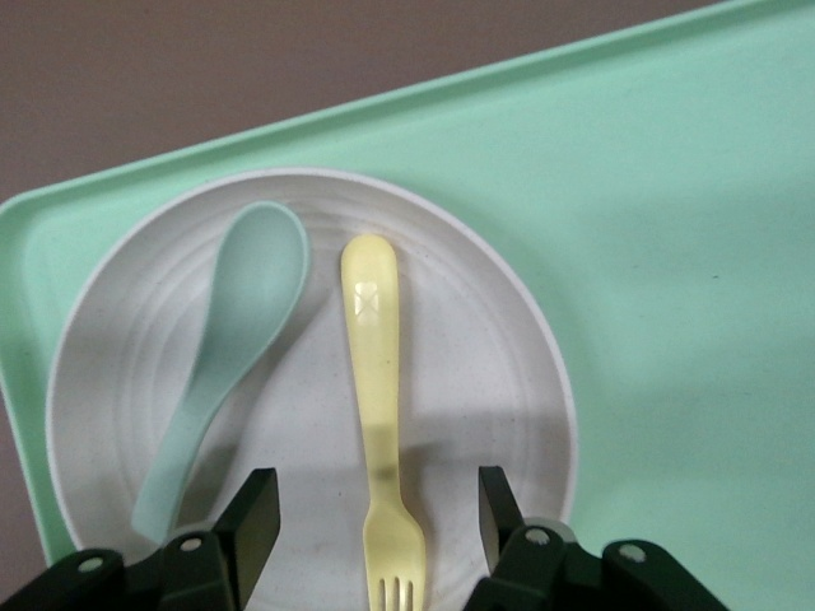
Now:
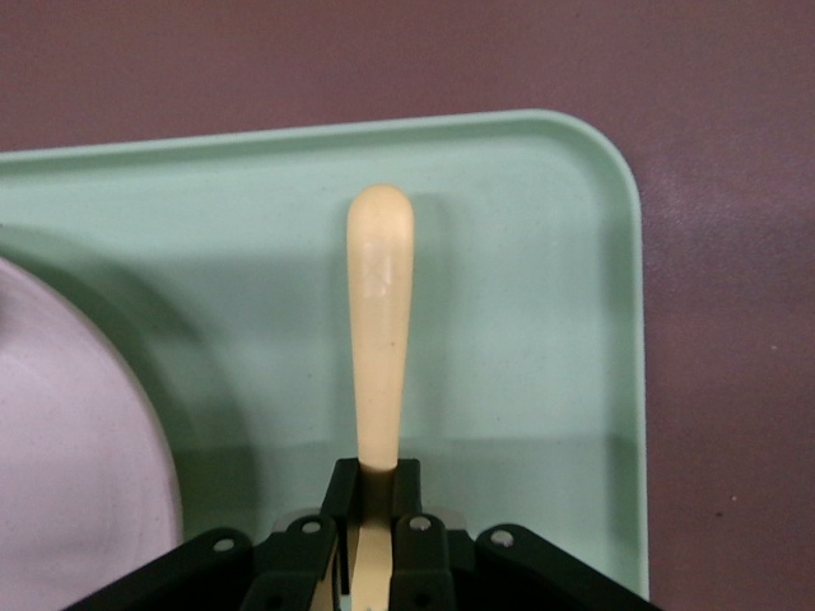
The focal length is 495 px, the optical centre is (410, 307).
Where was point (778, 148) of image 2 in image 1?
out of view
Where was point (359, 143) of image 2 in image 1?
[659, 42]
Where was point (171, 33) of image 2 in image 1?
out of view
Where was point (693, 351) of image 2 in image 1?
out of view
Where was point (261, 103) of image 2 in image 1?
[554, 27]
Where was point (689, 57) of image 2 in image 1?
out of view
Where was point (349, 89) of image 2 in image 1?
out of view
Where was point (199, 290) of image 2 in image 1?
[521, 203]
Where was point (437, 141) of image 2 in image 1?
[732, 27]
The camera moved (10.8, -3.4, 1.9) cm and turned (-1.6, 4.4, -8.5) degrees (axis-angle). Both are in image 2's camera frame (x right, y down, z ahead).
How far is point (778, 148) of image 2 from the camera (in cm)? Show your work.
Same point in image 1: out of view, so can't triangulate
Depth by eye: about 16.4 cm
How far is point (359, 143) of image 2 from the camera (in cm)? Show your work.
Same point in image 1: (659, 42)
Lens distortion: small
Corrected for the turn = (659, 42) rotated by (1.6, -4.4, 8.5) degrees = (652, 71)
Shift in x = 652 - 359 = 293 px
Pixels from centre = 652 - 410 = 242 px
Depth = (focal length * move right - pixels from centre * move ahead) / shift = (495 * 10.8 - 242 * 1.9) / 293 = (5346 - 459.8) / 293 = 4886.2 / 293 = 16.7 cm
